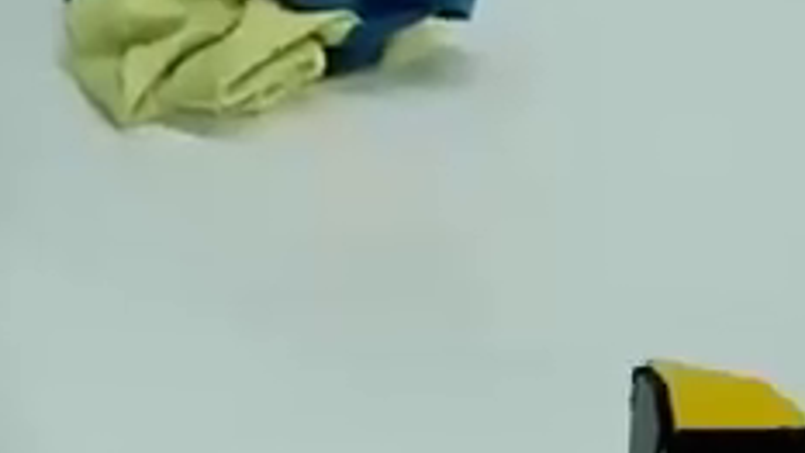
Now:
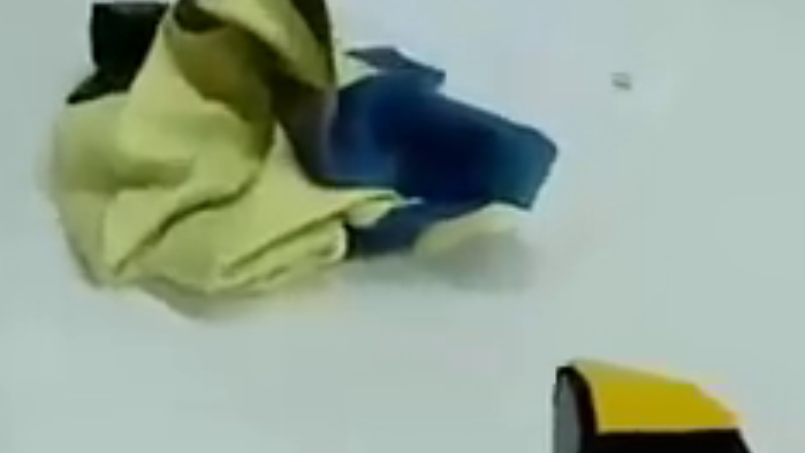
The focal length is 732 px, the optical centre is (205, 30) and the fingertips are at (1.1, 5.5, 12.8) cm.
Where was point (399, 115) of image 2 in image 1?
out of view
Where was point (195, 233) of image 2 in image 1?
[198, 67]
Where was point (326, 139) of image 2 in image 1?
out of view
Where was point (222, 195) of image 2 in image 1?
[215, 36]
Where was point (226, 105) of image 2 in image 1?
out of view
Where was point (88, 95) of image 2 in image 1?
out of view
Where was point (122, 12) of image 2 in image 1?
out of view
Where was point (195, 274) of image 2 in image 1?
[203, 98]
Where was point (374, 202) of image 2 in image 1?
[340, 21]
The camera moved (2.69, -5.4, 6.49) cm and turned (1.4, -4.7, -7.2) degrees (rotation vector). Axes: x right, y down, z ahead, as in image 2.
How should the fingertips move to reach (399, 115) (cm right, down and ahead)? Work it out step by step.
Same point in image 1: out of view, so can't triangulate
Depth by eye ≈ 29.9 cm
Right of the camera ≈ 8.1 cm
Down from the camera ≈ 3.6 cm
From the fingertips = (right, down, depth) − fingertips = (8.1, 3.6, 29.9) − (1.1, 5.5, 12.8) = (7.0, -1.9, 17.1) cm
Would the fingertips close on that exact spot? no
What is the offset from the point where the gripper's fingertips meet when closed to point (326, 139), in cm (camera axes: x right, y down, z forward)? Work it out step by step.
Same point in image 1: out of view, so can't triangulate
Depth by eye ≈ 28.6 cm
Right of the camera = (x − centre x) × depth / focal length = (326 − 205) × 28.6 / 732 = 4.7 cm
Down from the camera = (y − centre y) × depth / focal length = (139 − 30) × 28.6 / 732 = 4.3 cm
From the fingertips = (right, down, depth) − fingertips = (4.7, 4.3, 28.6) − (1.1, 5.5, 12.8) = (3.6, -1.2, 15.8) cm
Would the fingertips close on that exact spot? no
